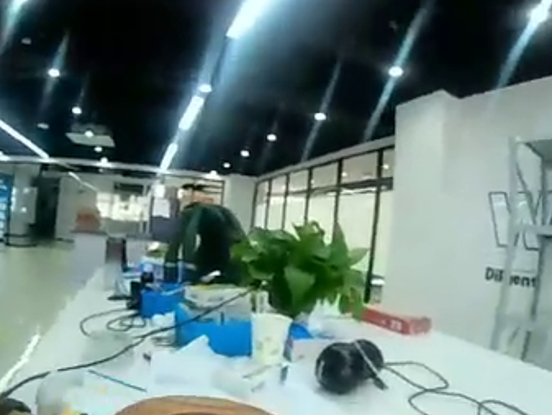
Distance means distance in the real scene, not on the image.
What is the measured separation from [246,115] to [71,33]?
244.8 cm

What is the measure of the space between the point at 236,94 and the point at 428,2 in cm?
243.0

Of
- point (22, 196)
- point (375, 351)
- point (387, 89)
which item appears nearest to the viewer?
point (375, 351)

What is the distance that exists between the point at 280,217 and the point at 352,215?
1.121 m

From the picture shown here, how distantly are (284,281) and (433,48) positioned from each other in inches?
106.26

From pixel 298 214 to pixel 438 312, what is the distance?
9.222ft

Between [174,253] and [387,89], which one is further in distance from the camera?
[387,89]

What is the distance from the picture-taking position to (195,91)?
12.284 ft

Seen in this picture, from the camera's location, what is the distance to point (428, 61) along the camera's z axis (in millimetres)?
2737

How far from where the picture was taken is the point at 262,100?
4.003 meters

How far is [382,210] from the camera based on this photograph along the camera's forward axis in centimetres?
430.9

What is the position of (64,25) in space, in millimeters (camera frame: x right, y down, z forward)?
(-1798, -1731, 2416)

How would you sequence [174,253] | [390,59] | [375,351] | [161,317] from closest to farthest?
[375,351] < [161,317] < [174,253] < [390,59]

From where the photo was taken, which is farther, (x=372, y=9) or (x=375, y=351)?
(x=372, y=9)

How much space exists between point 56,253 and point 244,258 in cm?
482.4

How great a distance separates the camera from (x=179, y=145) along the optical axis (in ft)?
15.876

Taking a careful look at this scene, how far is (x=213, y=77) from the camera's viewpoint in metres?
3.527

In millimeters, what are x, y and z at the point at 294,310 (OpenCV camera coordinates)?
(43, 227, 750)

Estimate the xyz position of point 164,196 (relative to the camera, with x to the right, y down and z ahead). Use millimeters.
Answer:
(-1581, -185, 4826)

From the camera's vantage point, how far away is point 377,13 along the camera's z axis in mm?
2321

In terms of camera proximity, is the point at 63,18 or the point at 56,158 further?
the point at 56,158

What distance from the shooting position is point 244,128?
488.5 cm

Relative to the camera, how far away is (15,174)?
4224 millimetres
